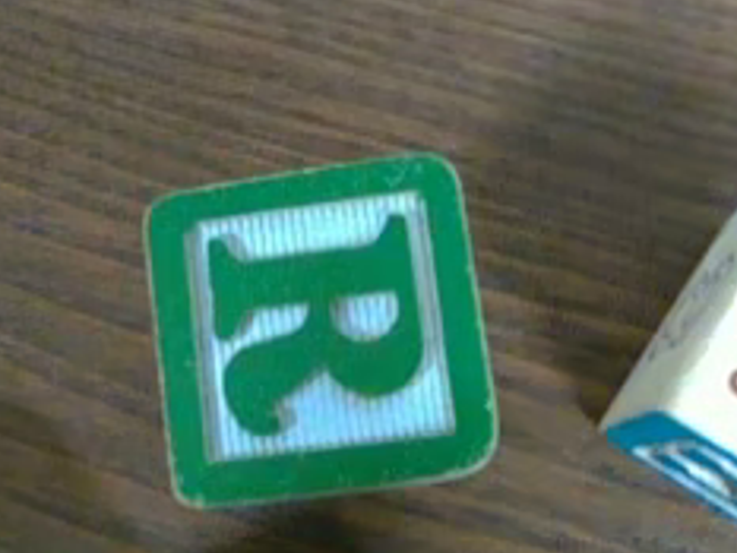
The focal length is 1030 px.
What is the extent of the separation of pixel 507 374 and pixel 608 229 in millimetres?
22

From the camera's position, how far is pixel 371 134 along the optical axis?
133mm

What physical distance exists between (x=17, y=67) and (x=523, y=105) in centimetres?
6.7

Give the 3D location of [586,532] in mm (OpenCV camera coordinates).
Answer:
(25, 30, 122)

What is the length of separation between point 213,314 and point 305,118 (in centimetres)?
4.5

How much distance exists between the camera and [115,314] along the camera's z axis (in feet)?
0.420

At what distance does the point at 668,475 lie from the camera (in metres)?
0.119

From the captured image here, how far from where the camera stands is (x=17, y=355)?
127 millimetres

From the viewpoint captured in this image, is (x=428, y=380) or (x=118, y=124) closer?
(x=428, y=380)

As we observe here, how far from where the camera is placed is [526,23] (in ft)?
0.445

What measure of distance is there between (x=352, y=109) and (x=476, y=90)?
1.6 cm

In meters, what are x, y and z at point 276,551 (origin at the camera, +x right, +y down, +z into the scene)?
(-0.011, 0.033, 0.121)

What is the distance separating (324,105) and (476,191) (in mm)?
22

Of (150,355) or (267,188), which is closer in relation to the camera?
(267,188)

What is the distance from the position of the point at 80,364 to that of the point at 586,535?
0.211ft

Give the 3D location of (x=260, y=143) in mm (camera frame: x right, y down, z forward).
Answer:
(-14, -17, 133)

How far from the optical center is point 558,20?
0.445 ft

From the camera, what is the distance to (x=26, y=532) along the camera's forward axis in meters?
0.122

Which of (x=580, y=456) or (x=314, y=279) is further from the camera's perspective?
(x=580, y=456)

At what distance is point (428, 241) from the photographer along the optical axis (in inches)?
3.82

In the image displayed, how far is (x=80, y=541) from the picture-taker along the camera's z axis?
0.400ft
